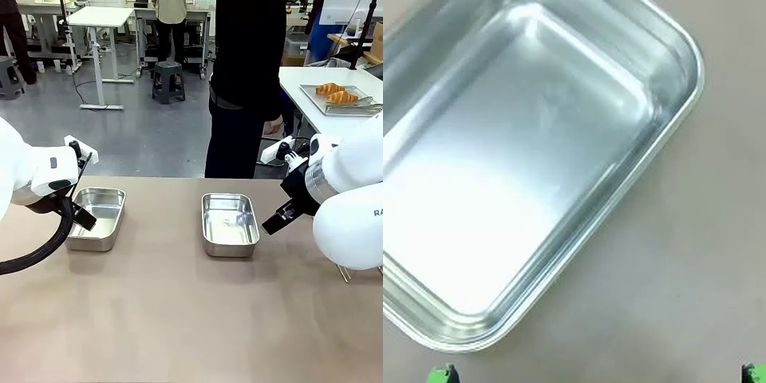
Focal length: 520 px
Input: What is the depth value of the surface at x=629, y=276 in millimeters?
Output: roughly 265 mm
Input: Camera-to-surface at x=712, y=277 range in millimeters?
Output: roughly 270 mm
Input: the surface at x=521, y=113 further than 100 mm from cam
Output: yes
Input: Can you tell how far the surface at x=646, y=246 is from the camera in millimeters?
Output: roughly 270 mm
